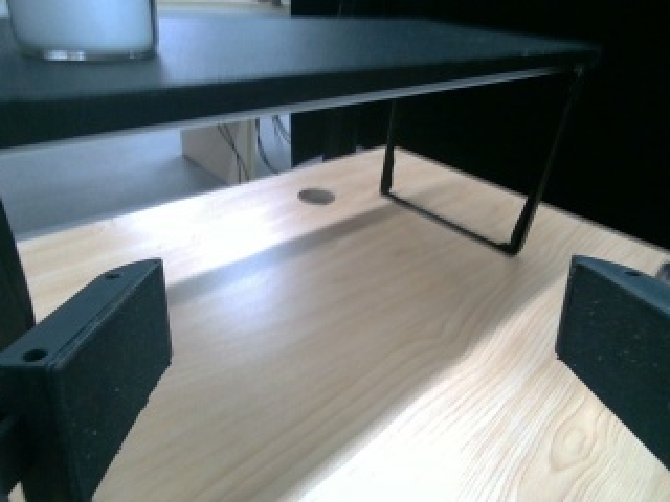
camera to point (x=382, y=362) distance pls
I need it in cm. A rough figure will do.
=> 44 centimetres
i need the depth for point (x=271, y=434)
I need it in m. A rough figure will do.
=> 0.36 metres
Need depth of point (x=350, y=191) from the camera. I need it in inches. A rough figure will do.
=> 32 inches
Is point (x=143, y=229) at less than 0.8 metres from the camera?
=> Yes
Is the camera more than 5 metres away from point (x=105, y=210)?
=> No
